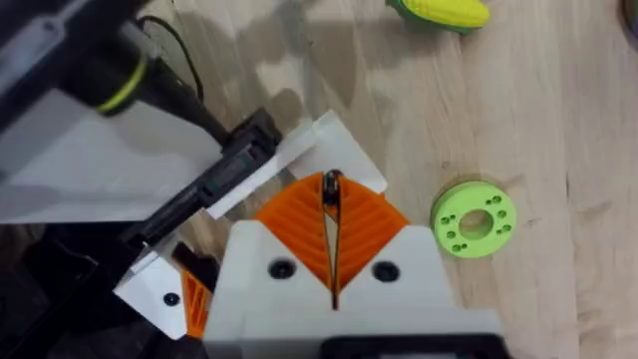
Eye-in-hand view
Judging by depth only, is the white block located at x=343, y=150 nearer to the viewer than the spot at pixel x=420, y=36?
yes

